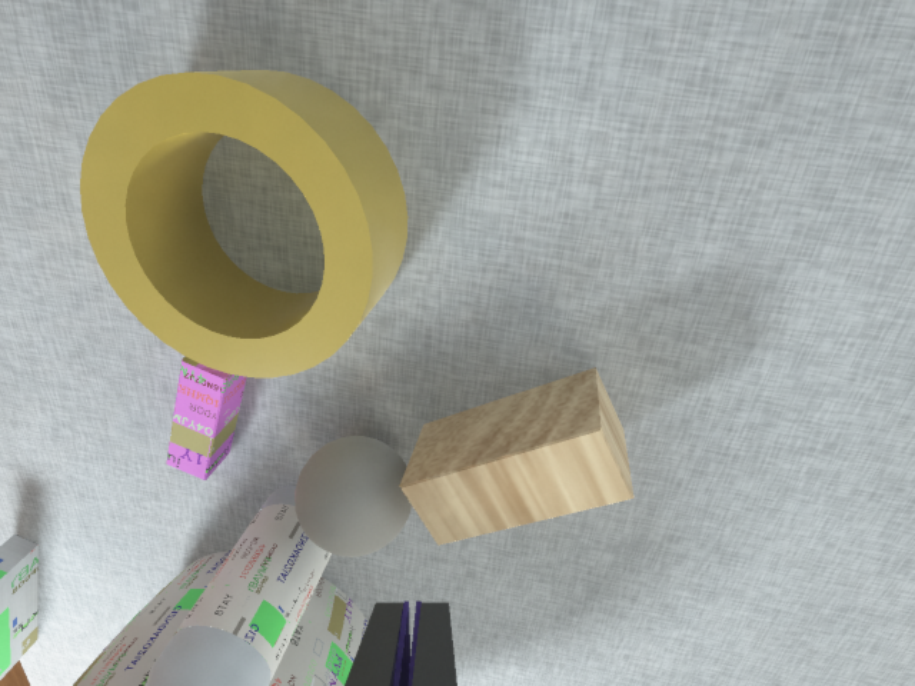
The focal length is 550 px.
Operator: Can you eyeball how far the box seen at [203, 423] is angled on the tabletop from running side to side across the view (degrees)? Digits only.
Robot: 69
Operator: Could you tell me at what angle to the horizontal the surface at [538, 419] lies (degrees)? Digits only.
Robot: 90
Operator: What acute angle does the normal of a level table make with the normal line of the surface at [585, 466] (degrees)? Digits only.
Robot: 0
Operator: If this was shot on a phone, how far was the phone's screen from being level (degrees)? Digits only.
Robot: 29
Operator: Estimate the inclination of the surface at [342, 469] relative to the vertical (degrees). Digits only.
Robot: 25
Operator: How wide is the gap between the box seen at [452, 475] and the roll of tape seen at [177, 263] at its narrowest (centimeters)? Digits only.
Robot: 6
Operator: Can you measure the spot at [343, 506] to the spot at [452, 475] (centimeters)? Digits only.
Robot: 5
